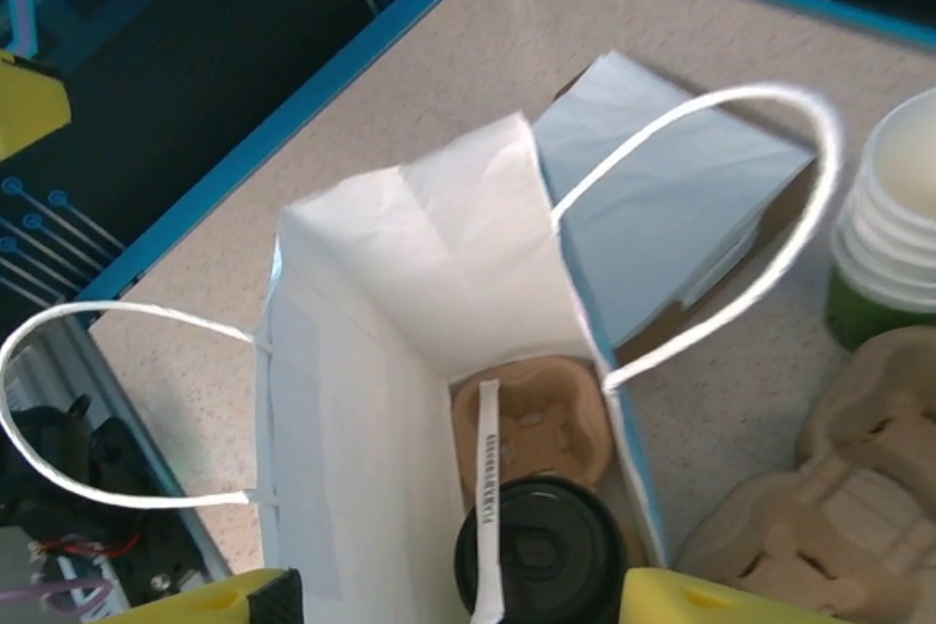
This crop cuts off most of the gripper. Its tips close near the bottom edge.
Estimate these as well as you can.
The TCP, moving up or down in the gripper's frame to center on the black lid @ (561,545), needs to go 0.143 m down.
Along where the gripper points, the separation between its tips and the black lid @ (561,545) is 0.170 m.
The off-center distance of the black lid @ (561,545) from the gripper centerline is 0.054 m right.
